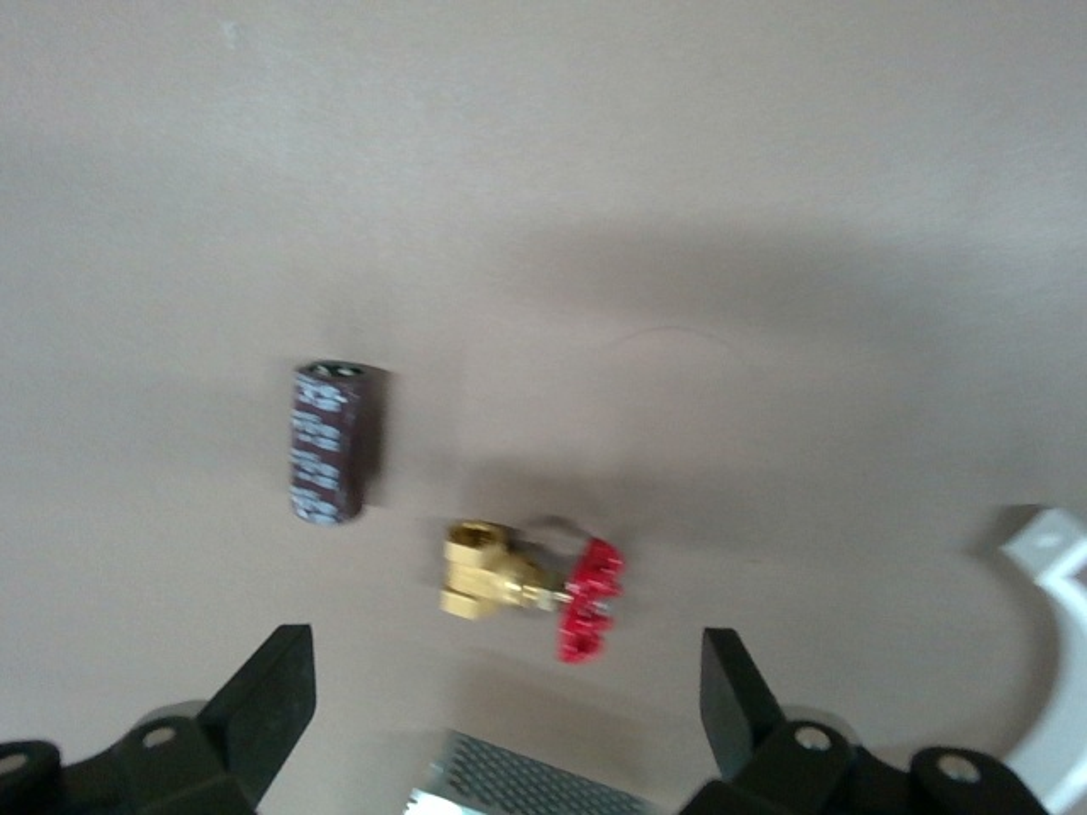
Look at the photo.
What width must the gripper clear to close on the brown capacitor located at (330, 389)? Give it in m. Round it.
roughly 0.03 m
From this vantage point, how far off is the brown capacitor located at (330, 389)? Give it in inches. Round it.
Roughly 10 in from the viewpoint.
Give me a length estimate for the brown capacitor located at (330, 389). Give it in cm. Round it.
Probably 7 cm.
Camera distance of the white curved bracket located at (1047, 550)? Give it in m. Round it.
About 0.26 m from the camera.
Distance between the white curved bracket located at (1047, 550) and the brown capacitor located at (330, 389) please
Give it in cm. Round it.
I get 29 cm.
